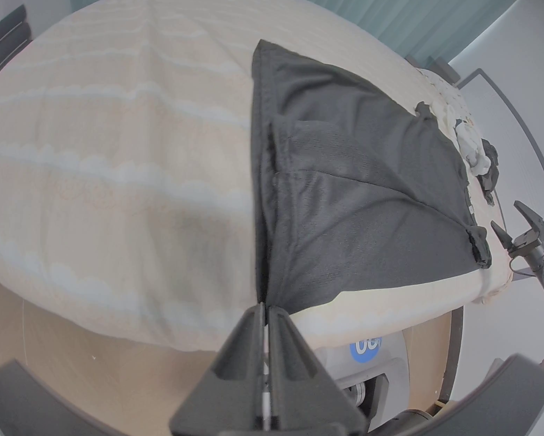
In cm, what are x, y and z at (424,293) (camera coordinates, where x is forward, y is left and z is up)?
(15.9, -17.3, -8.5)

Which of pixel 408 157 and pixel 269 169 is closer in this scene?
pixel 269 169

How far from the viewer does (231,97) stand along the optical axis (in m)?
0.148

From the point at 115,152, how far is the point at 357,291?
202mm

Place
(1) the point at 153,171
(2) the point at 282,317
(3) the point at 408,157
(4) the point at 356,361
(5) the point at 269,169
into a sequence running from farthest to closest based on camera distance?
(4) the point at 356,361 > (3) the point at 408,157 > (5) the point at 269,169 > (1) the point at 153,171 > (2) the point at 282,317

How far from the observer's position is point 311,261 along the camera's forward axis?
0.389 feet

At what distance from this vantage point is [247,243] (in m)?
0.112

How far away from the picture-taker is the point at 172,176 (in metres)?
0.105

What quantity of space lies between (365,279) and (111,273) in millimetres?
172

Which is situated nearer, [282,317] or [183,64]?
[282,317]

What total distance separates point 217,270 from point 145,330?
0.060 metres

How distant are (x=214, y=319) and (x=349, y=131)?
203mm

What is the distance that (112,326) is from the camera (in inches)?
3.03

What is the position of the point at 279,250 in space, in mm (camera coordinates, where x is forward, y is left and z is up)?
(109, -4, -20)

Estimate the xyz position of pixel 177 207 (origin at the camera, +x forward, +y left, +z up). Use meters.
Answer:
(0.101, 0.057, 0.006)

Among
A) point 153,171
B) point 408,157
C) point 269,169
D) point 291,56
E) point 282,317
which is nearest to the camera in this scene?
point 282,317

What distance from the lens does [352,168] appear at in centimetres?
14.3

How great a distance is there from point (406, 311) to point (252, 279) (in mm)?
171

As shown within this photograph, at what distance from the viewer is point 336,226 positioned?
0.131m

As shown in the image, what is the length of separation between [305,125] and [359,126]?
0.343 feet

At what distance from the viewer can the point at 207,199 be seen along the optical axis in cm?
11.1

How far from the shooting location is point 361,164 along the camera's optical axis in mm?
145

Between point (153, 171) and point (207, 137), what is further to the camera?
point (207, 137)
